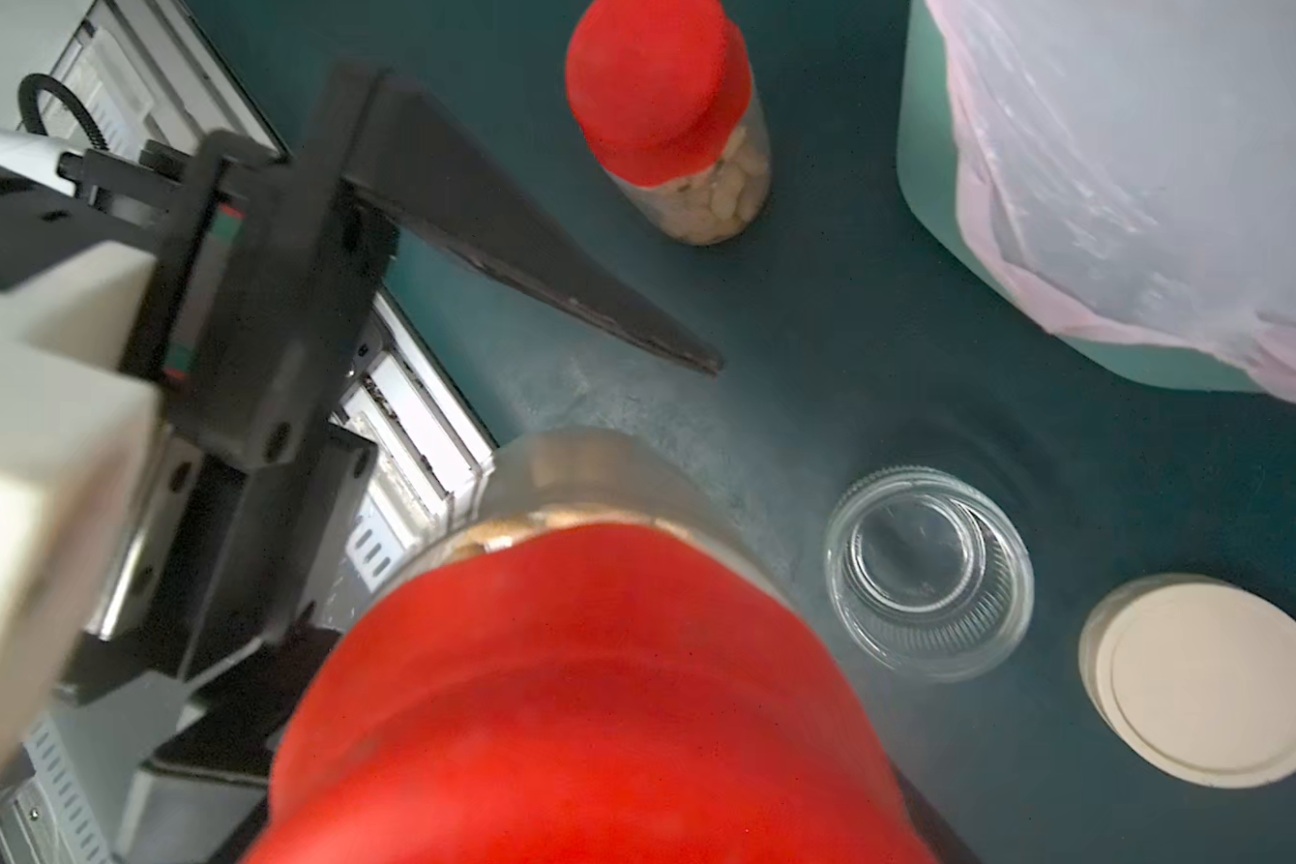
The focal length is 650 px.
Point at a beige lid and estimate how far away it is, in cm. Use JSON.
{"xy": [1205, 678], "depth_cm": 27.6}
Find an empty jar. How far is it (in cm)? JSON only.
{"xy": [929, 572], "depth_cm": 32.8}
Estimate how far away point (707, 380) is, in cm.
37.1
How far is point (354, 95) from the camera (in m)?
0.106
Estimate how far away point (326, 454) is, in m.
0.149
